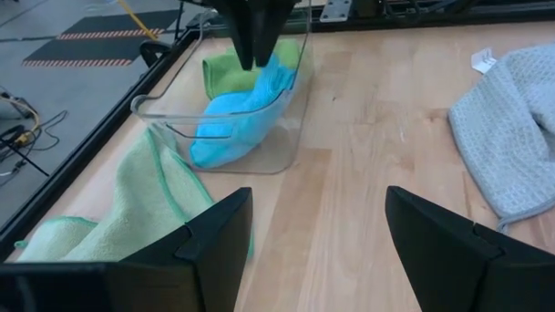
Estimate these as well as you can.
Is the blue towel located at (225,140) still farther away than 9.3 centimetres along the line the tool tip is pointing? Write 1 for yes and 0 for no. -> 1
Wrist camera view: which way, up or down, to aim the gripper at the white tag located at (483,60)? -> Up.
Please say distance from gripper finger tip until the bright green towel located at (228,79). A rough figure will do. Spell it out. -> Thirty-five centimetres.
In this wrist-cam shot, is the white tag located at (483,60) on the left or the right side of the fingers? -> Right.
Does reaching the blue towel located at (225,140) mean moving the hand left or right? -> Left.
